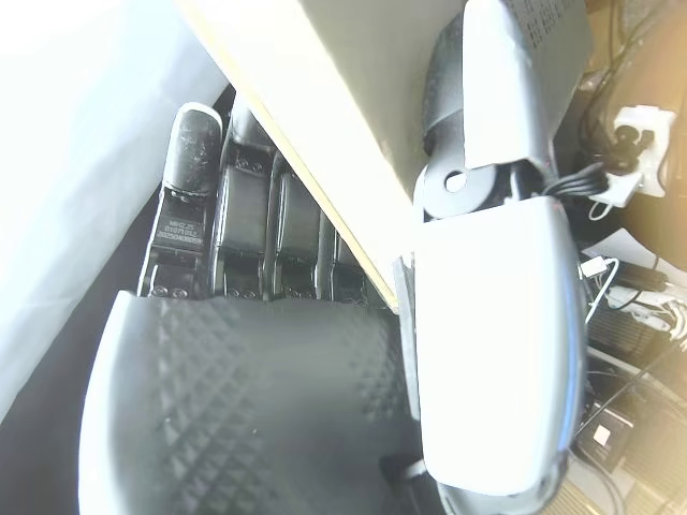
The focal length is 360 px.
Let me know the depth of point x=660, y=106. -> Point x=660, y=106 lies at roughly 64.1 cm from the camera.
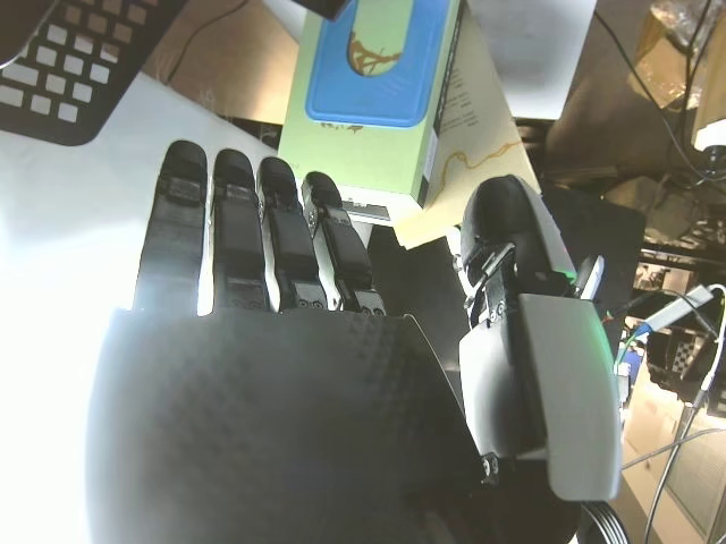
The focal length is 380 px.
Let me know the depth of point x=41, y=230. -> Point x=41, y=230 lies at roughly 36.4 cm from the camera.
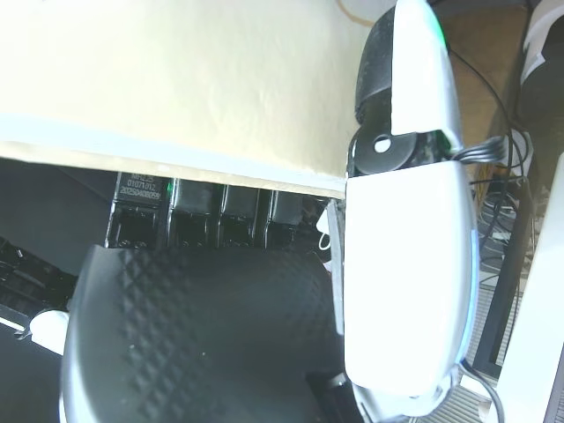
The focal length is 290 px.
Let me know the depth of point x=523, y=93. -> Point x=523, y=93 lies at roughly 57.6 cm from the camera.
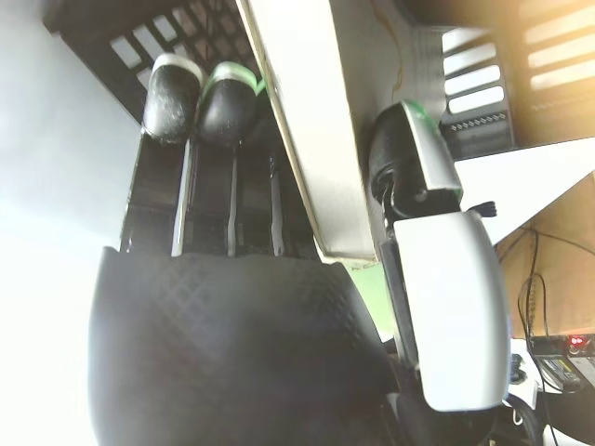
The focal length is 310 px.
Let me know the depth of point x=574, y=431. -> Point x=574, y=431 lies at roughly 81.1 cm from the camera.
